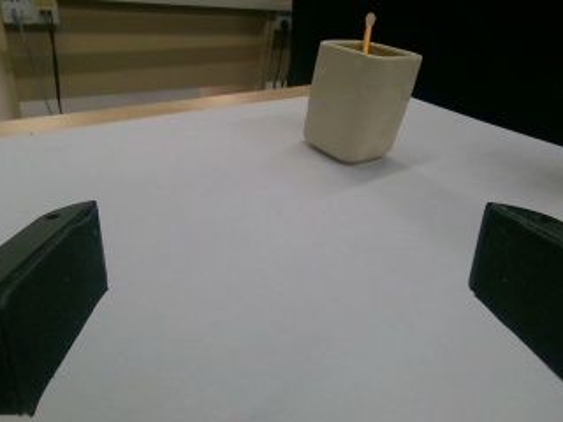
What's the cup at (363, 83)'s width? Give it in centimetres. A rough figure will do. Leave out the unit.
10
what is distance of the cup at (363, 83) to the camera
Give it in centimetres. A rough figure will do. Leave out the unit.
35
